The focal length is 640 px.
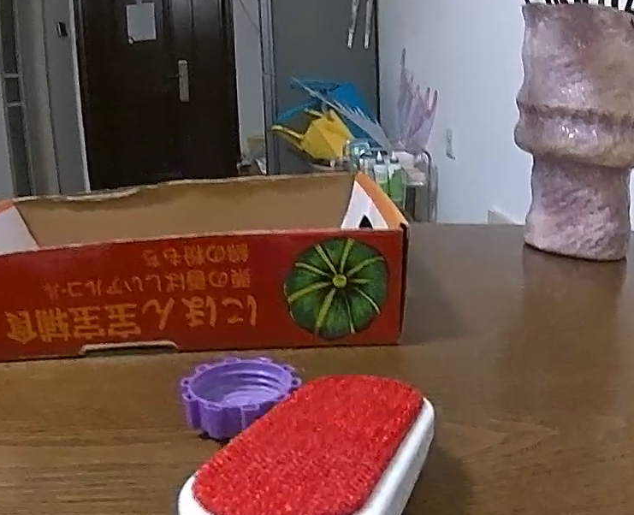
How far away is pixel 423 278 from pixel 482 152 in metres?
1.251

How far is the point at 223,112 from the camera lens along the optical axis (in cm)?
470.4

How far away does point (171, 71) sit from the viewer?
180.15 inches

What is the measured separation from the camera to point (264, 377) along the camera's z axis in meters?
0.296

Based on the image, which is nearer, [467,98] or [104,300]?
[104,300]

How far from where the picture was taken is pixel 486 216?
5.365 ft

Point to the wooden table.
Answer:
(578,402)

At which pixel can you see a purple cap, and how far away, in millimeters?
[238,395], 278 millimeters

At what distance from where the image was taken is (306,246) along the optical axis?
13.83 inches

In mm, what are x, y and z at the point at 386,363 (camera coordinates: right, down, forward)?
(38, 58, 349)

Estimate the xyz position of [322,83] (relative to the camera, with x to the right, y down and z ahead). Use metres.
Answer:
(0.033, -0.782, 2.780)

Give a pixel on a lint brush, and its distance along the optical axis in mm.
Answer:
(309,462), 153 mm

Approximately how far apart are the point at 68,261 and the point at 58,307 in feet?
0.099

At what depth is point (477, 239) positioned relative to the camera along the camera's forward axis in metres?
0.627

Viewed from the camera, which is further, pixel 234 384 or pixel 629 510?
pixel 234 384

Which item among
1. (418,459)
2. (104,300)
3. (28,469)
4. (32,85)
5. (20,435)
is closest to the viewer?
(418,459)

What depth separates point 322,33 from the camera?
9.816 feet

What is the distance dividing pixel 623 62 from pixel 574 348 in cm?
29.8

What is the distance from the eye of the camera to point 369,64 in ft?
10.005

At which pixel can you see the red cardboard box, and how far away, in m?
[151, 308], 0.357 m

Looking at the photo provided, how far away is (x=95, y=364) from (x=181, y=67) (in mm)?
4565
